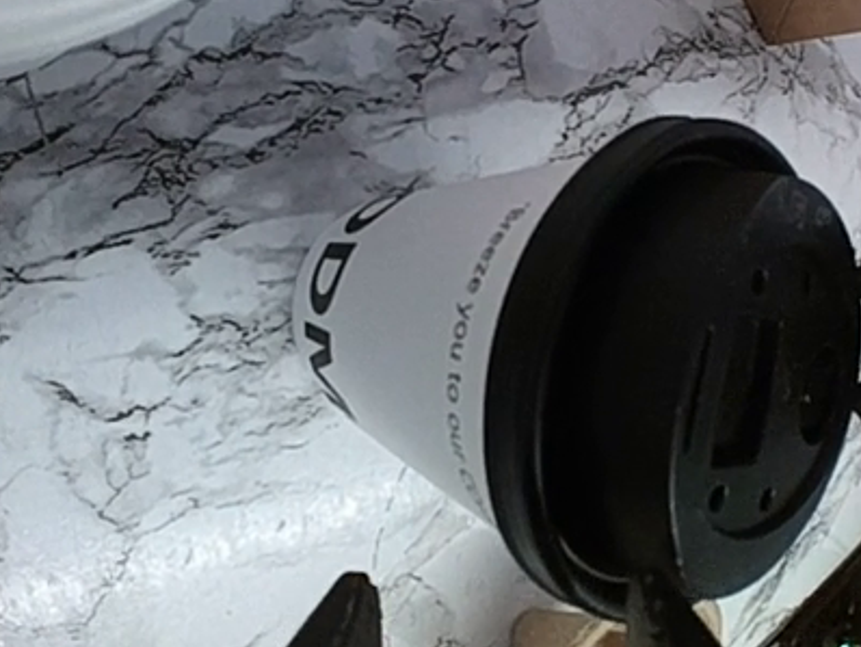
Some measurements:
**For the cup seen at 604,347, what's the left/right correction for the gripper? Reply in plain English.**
With respect to the gripper tips, the lateral displacement of the cup seen at 604,347 is 1.4 centimeters to the right.

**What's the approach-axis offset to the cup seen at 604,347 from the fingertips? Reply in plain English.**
Measured along the approach axis, the fingertips are short of the cup seen at 604,347 by 2.0 centimeters.

